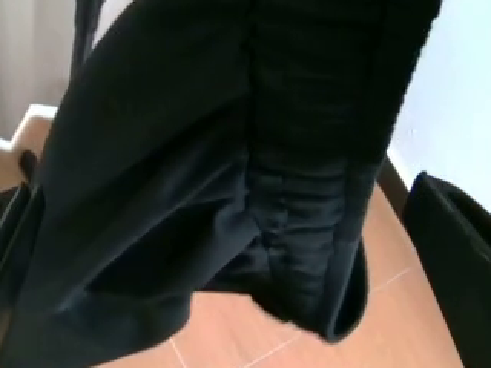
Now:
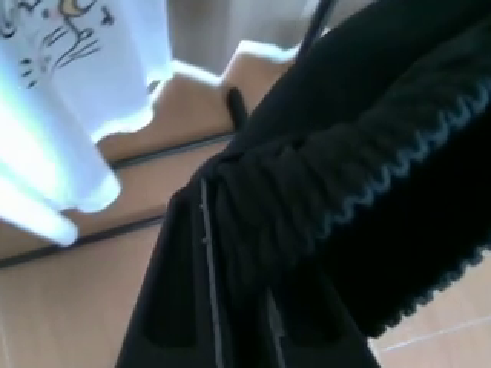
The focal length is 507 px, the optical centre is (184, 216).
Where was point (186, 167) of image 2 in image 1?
out of view
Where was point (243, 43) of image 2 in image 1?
[32, 108]
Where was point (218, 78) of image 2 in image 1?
[9, 143]
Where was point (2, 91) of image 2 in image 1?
out of view
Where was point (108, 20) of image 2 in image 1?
out of view
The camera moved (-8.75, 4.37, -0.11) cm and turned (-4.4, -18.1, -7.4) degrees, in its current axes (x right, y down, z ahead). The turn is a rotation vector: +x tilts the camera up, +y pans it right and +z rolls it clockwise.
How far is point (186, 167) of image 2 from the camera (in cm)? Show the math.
Match in image 1: out of view, so can't triangulate
Estimated depth ≈ 127.2 cm
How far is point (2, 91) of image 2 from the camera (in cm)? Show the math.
Match in image 1: out of view, so can't triangulate
Estimated depth ≈ 47.3 cm
